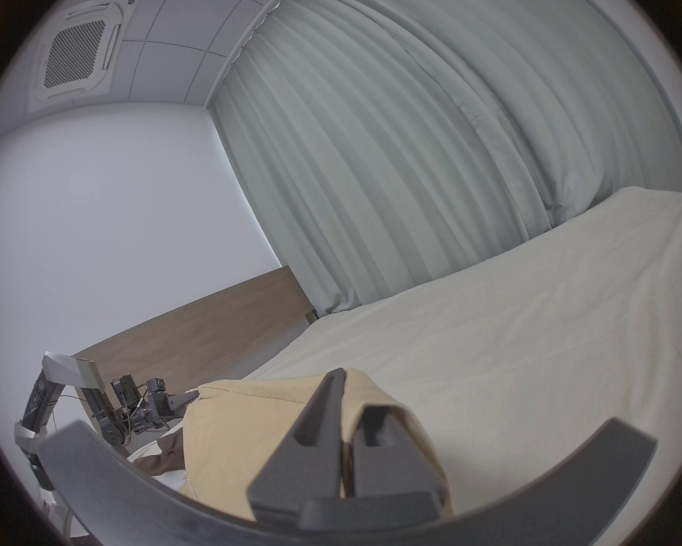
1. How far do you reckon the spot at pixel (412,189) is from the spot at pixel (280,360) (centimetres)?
105.2
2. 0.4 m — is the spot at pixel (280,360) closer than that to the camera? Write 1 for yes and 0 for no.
0
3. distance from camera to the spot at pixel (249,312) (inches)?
43.4
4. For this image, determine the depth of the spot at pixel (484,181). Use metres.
0.683
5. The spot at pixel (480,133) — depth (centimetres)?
57.7
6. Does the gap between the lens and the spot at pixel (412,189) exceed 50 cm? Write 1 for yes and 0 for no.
1
